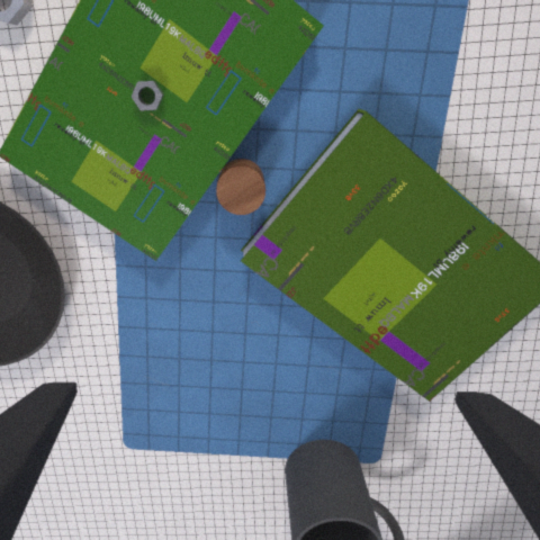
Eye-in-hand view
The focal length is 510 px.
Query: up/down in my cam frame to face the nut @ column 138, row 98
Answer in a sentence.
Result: Pointing the TCP at the nut @ column 138, row 98 means moving it in the image up.
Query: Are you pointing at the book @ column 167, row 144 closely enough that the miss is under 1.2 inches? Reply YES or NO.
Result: NO
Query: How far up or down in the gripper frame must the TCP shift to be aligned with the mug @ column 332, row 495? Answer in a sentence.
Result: The TCP, moving up or down in the tool frame to center on the mug @ column 332, row 495, needs to go 10.0 inches down.
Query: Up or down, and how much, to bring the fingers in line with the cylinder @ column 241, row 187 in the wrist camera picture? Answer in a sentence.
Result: In the gripper frame, the vertical correction needed to align with the cylinder @ column 241, row 187 is 0.2 inches up.
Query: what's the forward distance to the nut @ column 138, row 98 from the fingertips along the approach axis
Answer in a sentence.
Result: In the gripper's forward direction, the gap from the tips to the nut @ column 138, row 98 measures 10.4 inches.
